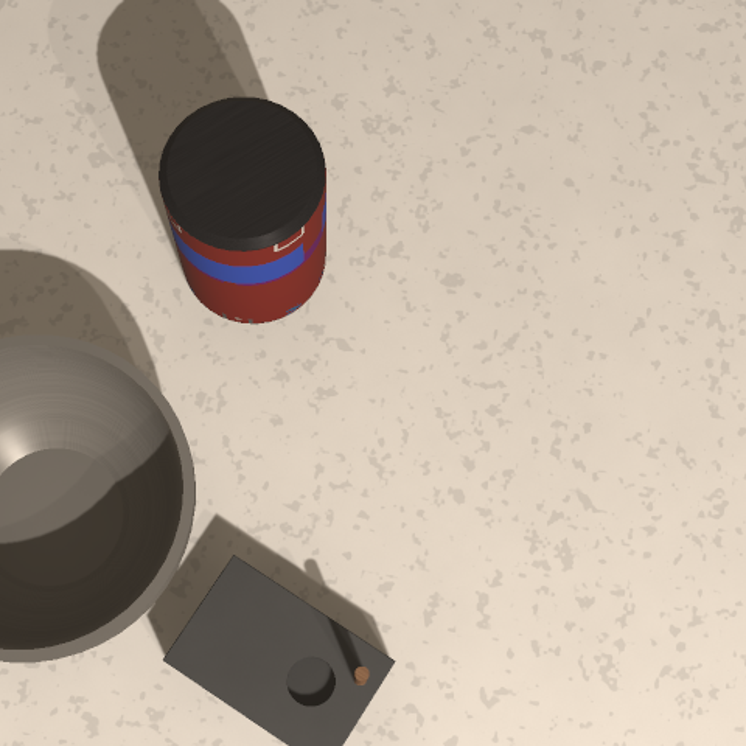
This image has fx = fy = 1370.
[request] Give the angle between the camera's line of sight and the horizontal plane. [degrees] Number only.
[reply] 74
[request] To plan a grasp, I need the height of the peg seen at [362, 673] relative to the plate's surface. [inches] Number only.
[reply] 1.3
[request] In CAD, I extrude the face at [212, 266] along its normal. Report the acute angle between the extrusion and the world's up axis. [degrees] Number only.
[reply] 90
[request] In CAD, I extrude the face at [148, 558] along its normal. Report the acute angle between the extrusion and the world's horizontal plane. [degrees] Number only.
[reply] 43
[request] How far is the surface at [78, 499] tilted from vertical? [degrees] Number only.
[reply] 90
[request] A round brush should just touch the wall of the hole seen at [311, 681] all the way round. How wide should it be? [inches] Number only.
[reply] 0.9
